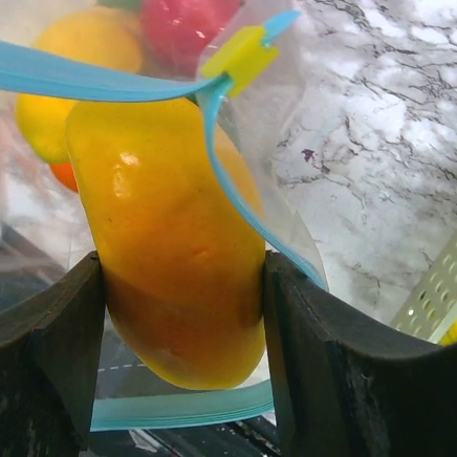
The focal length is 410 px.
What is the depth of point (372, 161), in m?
0.295
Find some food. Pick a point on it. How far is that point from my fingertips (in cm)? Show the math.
Where the fingertips would meet: at (193, 262), depth ≈ 14.9 cm
Food: at (181, 258), depth ≈ 11.5 cm
Forward = object depth − fingertip depth = 11.5 − 14.9 = -3.4 cm
Right of the fingertips ≈ -0.2 cm
Down from the fingertips ≈ -0.6 cm
Straight-line distance = √(forward² + right² + down²) = √((-3.4)² + (-0.2)² + (-0.6)²) = 3.5 cm
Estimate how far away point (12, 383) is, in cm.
6.2
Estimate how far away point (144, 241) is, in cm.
11.3
